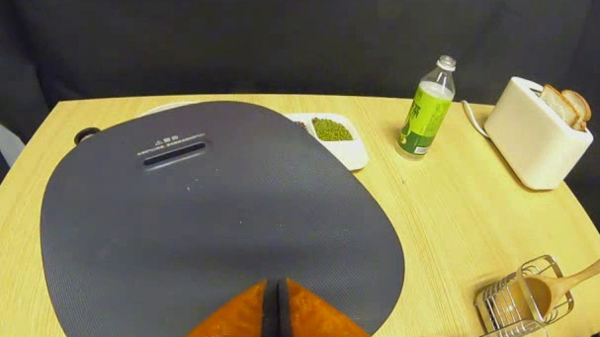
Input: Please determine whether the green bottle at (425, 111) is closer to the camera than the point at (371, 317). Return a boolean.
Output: false
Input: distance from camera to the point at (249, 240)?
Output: 0.168 meters
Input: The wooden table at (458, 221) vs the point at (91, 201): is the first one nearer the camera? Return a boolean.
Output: false
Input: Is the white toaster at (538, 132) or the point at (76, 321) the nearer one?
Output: the point at (76, 321)
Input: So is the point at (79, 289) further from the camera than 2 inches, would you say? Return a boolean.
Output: true
